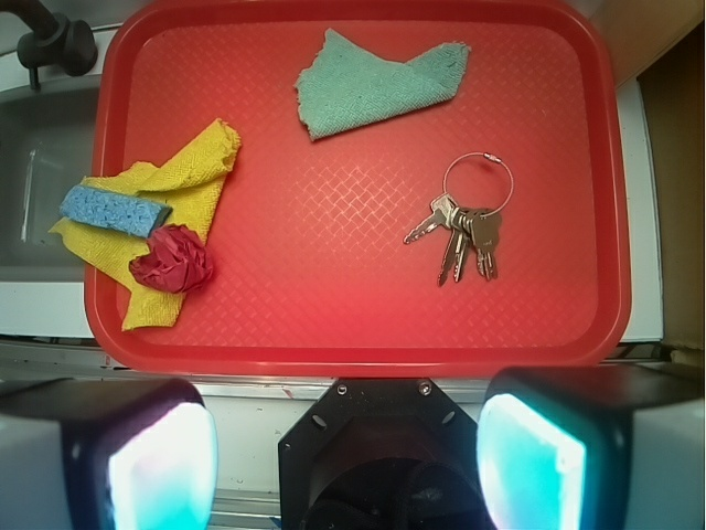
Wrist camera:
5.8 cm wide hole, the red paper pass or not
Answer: yes
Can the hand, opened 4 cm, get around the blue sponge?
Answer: yes
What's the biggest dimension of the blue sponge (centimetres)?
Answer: 7
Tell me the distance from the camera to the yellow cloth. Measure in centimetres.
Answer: 26
